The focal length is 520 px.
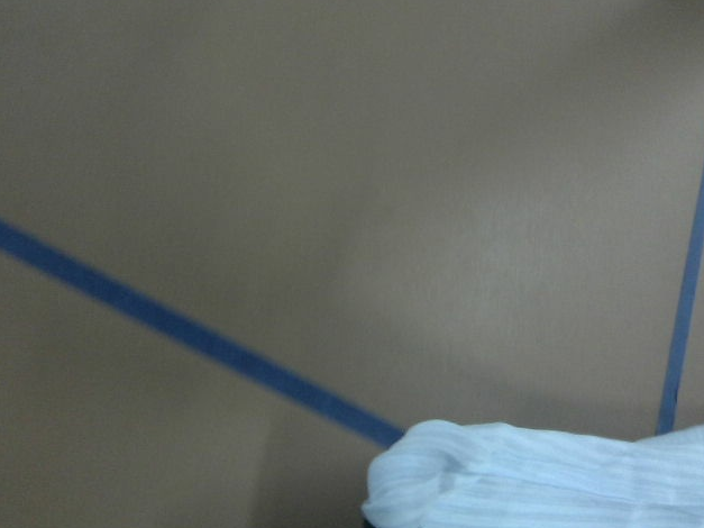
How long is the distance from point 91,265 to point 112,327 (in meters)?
0.027

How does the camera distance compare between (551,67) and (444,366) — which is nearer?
(444,366)

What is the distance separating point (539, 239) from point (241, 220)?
15.3cm

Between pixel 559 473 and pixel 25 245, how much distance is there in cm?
24.5

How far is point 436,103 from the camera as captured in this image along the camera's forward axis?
0.279 meters

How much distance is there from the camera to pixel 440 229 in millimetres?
259

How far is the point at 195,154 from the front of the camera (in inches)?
9.23

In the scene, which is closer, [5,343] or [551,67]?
[5,343]

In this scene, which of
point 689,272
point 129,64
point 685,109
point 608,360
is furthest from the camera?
point 685,109

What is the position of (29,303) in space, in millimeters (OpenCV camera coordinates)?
(-123, 15, 199)

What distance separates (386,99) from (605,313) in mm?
160

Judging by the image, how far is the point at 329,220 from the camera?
24.3 cm

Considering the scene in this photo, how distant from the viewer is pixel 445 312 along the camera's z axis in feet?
0.809

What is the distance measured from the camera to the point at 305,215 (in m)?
0.241

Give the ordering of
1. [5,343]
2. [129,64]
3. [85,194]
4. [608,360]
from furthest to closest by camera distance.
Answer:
[608,360], [129,64], [85,194], [5,343]

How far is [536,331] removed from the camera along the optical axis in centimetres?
25.8

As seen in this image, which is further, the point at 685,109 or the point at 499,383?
the point at 685,109

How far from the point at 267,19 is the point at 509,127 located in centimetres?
14.0

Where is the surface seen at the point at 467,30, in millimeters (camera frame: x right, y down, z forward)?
(66, -134, 300)

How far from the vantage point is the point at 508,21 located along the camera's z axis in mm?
311

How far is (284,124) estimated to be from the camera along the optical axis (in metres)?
0.251

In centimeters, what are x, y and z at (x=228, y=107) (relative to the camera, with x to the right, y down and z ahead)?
(-5.8, -7.3, 24.5)

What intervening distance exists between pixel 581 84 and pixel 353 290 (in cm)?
19.7
